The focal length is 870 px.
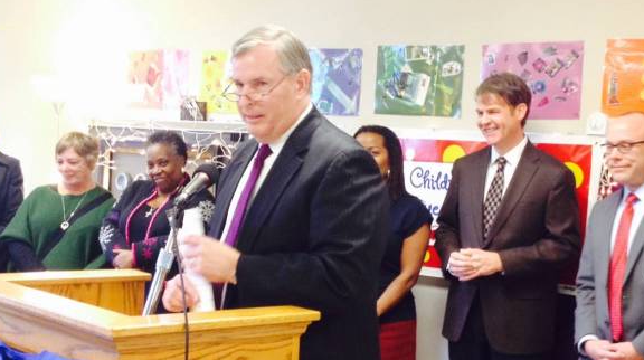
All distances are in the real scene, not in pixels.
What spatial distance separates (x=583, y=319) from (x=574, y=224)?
17.6 inches

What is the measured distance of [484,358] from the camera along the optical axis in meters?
3.51

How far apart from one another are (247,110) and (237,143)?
2.65m

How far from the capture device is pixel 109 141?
5.26 metres

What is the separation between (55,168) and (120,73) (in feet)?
2.70

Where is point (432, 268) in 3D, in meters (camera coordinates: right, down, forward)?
(0.52, 0.42, 4.08)

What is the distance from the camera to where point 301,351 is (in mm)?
1965

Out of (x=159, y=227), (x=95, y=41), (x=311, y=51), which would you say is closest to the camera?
(x=159, y=227)

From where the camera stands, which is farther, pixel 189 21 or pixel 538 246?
pixel 189 21

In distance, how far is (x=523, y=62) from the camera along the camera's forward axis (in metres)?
3.84

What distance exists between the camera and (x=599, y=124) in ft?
11.9

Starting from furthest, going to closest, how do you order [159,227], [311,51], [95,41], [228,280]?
[95,41] → [311,51] → [159,227] → [228,280]

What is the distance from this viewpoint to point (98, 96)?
5468mm

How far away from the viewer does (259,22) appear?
480cm

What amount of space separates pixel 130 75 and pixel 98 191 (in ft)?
4.00

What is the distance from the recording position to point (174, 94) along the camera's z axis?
511 centimetres

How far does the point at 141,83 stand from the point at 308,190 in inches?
136

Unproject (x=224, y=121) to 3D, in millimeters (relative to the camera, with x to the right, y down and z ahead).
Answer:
(-545, -327, 4882)

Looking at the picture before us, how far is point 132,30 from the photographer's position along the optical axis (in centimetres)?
533

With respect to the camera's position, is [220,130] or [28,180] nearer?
[220,130]

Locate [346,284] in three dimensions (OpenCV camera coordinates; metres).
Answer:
(0.05, 0.24, 1.98)

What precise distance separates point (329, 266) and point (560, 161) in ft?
6.19

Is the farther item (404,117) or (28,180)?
(28,180)
